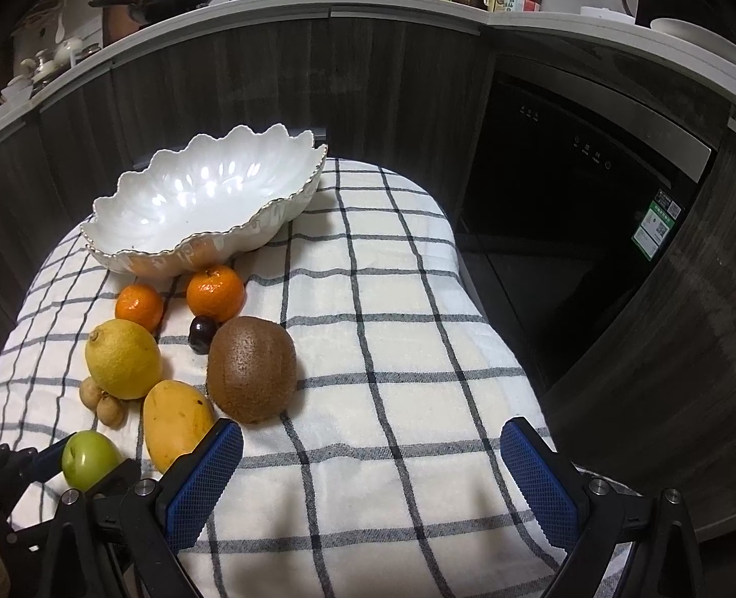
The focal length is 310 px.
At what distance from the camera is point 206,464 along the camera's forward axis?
74 mm

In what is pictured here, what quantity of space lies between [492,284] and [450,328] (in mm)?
567

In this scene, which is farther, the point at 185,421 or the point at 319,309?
the point at 319,309

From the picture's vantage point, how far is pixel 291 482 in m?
0.15

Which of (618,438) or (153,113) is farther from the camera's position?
(153,113)

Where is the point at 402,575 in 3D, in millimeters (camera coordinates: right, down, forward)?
(19, 148, 118)

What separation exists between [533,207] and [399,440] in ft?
1.82

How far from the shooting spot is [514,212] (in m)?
0.62

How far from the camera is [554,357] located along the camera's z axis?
501 mm

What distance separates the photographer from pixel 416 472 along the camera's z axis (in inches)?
6.39

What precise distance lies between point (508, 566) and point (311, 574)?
114mm

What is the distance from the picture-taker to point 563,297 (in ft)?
1.55

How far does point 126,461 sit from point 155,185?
36.2cm

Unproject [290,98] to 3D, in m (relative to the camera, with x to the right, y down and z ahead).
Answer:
(-0.193, -0.509, 0.653)

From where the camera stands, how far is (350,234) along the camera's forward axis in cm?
31.6

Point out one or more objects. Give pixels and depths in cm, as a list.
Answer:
- cloth stand dark cabinet fronts (244, 77): 58.5 cm
- black appliance door (569, 184): 42.2 cm

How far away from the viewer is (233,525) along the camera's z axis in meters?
0.13

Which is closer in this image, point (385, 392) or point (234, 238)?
point (385, 392)
